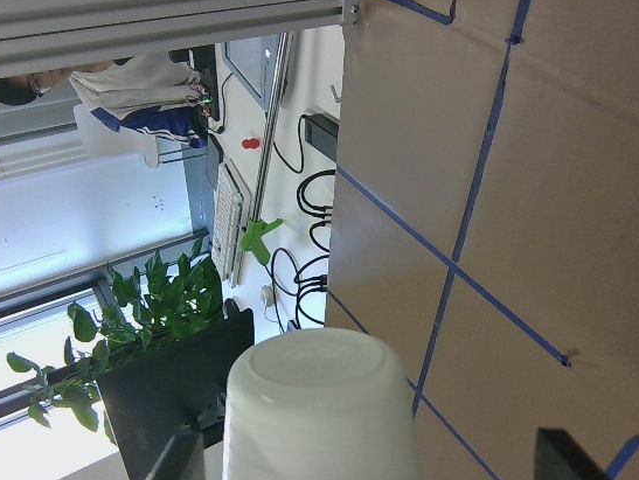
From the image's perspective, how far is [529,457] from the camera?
60.4 cm

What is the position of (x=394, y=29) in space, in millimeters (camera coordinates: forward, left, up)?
(575, -79, 222)

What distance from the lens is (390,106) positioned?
0.621 meters

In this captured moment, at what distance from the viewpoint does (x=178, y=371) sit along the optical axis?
1.075 metres

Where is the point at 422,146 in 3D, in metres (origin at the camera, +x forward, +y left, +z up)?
(0.594, -0.112, 0.102)

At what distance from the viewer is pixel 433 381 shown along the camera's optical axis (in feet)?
2.378

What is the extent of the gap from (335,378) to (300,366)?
1.3 cm

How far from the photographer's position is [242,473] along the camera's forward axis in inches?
6.41

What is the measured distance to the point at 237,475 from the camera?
165mm

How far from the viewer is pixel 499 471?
0.663 metres

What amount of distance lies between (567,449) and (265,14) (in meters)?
0.511

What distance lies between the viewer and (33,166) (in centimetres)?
335.9

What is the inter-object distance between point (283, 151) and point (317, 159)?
135 millimetres

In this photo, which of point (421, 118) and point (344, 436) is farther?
point (421, 118)

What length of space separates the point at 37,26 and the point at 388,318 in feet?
1.784

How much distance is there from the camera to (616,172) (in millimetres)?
412

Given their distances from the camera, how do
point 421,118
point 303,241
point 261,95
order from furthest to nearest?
1. point 303,241
2. point 261,95
3. point 421,118

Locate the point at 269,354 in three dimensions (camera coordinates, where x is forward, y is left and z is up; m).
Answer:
(0.175, 0.016, -0.037)

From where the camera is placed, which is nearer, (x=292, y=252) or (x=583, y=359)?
(x=583, y=359)

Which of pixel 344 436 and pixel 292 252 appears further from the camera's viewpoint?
pixel 292 252

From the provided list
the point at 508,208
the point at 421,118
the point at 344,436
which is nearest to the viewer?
the point at 344,436

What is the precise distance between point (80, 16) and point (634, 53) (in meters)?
0.430

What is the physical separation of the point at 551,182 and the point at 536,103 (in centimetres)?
6.9
